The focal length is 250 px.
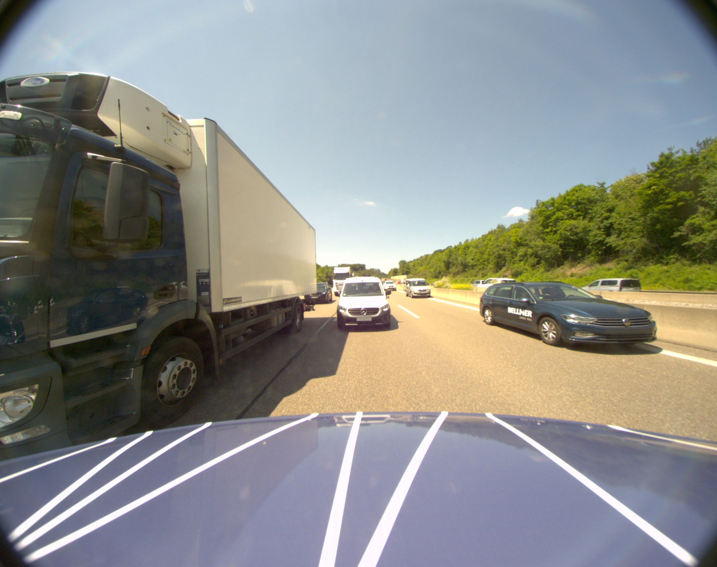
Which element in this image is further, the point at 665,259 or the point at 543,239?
the point at 543,239

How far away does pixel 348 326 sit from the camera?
25.5 ft

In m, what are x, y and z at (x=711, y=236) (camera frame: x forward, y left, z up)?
(25.32, -35.40, 5.05)

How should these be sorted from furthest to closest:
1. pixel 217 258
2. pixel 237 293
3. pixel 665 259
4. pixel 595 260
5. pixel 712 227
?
pixel 595 260
pixel 665 259
pixel 712 227
pixel 237 293
pixel 217 258

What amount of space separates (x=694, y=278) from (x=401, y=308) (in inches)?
1286

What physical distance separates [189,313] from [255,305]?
4.46 ft

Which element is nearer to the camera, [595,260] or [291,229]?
[291,229]

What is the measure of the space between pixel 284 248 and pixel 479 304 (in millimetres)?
6792

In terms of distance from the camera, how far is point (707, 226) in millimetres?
25988

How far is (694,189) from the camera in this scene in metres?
28.7

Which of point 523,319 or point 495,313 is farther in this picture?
point 495,313

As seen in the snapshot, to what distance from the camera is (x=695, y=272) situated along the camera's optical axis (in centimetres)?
2554

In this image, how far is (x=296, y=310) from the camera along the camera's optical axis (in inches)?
310

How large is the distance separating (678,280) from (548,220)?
26.5 m

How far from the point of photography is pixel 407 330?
335 inches

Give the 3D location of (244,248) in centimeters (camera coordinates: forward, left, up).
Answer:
(452, 207, 68)

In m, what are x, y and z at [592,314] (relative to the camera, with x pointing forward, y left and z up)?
(5.56, -5.15, -0.63)

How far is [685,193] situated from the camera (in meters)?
28.5

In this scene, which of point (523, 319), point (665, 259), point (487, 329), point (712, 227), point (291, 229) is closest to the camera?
point (523, 319)

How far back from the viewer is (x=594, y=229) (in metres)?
39.5

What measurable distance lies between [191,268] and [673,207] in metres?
46.6

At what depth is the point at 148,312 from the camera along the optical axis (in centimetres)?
267

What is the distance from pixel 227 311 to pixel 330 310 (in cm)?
1157
